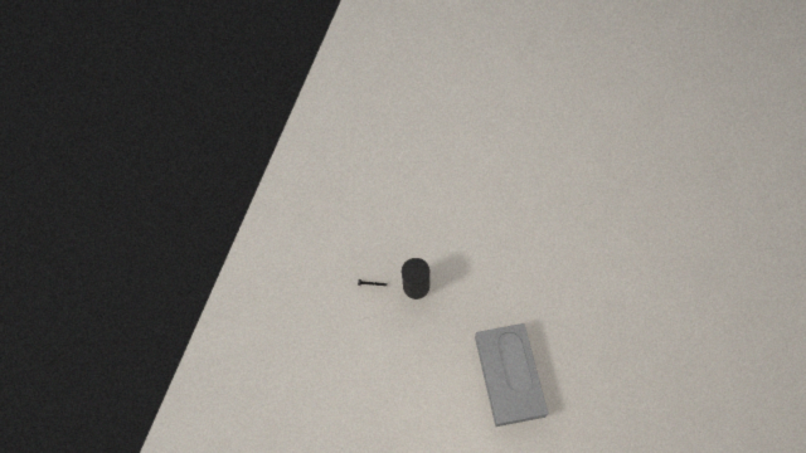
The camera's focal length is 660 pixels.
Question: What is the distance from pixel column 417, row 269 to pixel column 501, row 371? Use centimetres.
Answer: 13cm.

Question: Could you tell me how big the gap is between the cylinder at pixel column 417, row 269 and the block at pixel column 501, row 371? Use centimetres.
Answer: 7cm.

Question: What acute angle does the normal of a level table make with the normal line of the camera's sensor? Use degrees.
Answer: 24°.

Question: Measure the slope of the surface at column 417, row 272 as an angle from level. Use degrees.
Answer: 0°.

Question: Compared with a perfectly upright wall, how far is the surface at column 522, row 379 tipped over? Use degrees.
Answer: 90°.

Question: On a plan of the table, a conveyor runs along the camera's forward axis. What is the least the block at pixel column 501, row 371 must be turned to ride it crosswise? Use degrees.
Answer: 80°.

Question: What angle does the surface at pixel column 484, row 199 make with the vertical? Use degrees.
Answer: 90°.

